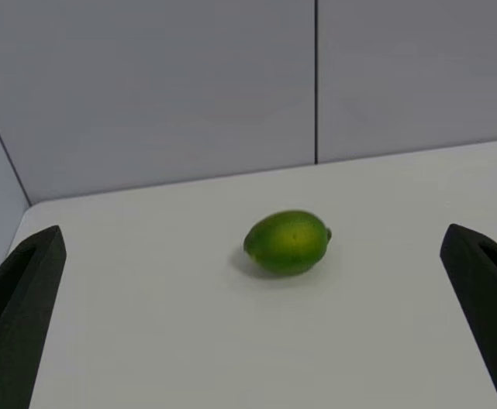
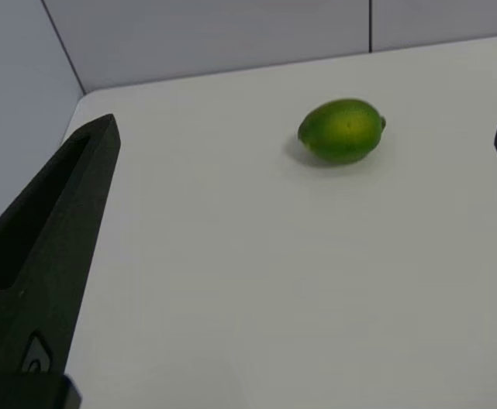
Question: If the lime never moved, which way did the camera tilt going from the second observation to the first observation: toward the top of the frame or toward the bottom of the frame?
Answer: toward the top of the frame

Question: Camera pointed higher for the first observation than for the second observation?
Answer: yes

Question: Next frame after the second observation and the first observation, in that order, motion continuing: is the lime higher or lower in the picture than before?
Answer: lower

